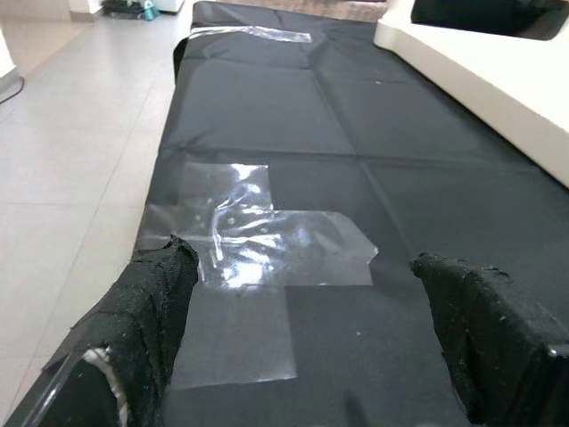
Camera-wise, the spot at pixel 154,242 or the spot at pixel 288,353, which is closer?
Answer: The spot at pixel 288,353
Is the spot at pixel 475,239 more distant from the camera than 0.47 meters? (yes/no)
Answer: No
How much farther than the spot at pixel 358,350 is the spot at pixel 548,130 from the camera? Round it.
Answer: Approx. 0.17 meters
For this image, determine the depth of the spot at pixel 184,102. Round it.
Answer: Approx. 0.36 meters
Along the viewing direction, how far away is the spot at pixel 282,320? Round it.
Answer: Approx. 0.19 meters
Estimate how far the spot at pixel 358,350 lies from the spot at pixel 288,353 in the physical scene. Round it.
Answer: Approx. 0.04 meters
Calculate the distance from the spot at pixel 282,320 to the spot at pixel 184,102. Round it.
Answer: Approx. 0.26 meters
